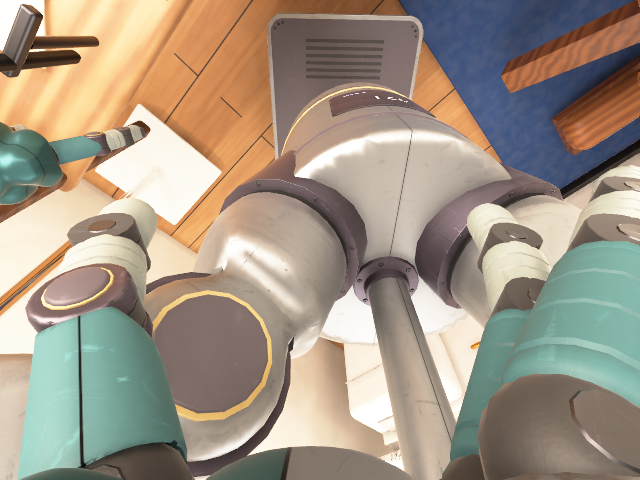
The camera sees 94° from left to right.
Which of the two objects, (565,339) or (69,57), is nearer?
(565,339)

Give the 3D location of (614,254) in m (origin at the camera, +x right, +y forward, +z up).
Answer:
(0.083, 0.085, -0.004)

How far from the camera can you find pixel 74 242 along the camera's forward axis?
0.490ft

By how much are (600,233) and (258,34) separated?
1.472 meters

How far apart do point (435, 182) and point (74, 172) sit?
2.674 feet

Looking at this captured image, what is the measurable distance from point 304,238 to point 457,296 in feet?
0.670

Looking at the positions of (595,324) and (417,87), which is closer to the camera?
(595,324)

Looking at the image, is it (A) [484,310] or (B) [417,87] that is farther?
(B) [417,87]

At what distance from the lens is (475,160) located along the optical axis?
0.321 meters

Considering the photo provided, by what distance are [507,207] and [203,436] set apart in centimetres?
33.6

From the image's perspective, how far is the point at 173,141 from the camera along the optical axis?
141.7cm

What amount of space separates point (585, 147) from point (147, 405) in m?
1.852

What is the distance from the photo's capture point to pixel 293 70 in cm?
107.8

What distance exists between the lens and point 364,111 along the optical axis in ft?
1.298

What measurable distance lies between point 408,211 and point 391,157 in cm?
7.1

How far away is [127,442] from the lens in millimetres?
75

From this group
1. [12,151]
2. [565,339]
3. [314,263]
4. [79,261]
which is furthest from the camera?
[12,151]

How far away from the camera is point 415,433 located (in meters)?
0.239

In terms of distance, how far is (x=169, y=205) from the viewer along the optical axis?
160.5cm

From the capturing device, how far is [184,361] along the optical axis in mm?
175

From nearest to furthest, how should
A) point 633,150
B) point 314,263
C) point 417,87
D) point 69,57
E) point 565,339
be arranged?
point 565,339, point 314,263, point 69,57, point 417,87, point 633,150

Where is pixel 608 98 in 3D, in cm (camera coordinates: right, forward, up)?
(122.2, 127.1, 59.9)

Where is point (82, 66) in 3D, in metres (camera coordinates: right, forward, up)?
(-0.469, 0.592, 0.342)
